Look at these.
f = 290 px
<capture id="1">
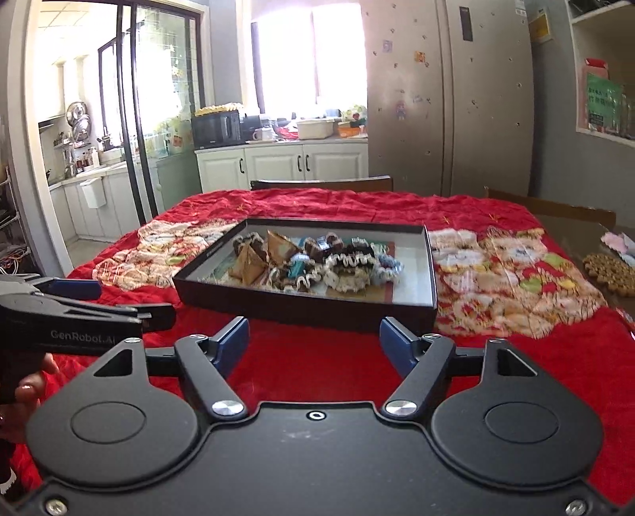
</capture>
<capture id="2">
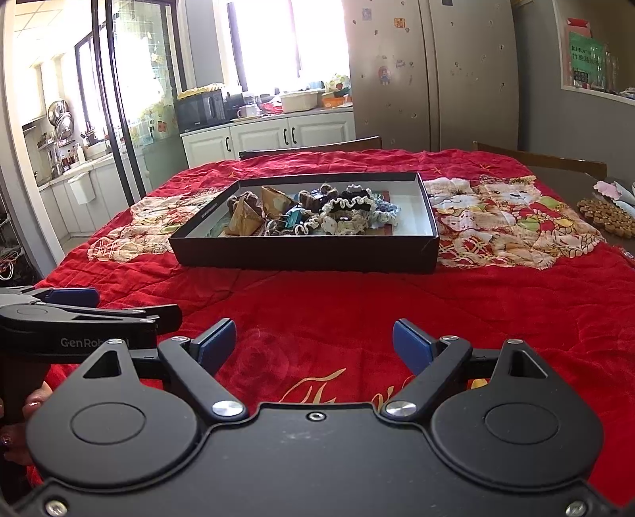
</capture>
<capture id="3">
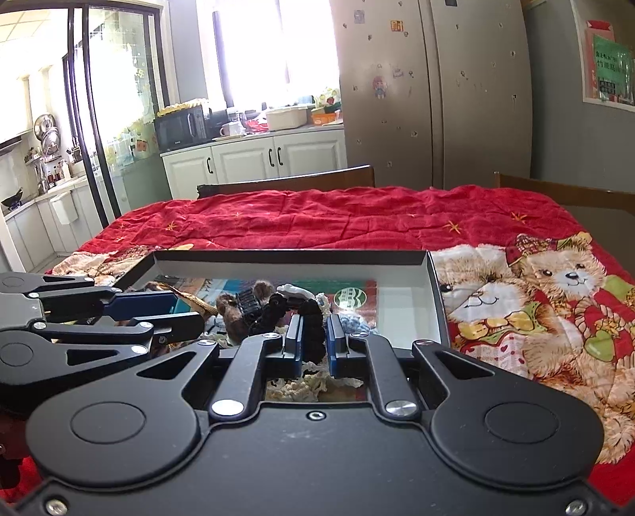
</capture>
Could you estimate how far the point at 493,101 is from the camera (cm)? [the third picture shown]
100 centimetres
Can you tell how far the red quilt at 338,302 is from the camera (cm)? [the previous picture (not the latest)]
27 centimetres
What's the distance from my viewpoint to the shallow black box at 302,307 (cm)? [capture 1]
30 centimetres
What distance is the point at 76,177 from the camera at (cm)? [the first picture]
245 centimetres
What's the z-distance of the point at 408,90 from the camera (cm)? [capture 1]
124 centimetres
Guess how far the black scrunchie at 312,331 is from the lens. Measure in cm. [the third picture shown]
13 centimetres
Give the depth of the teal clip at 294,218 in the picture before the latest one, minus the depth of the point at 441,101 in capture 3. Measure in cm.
-68 centimetres
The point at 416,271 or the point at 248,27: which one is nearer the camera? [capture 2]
The point at 416,271
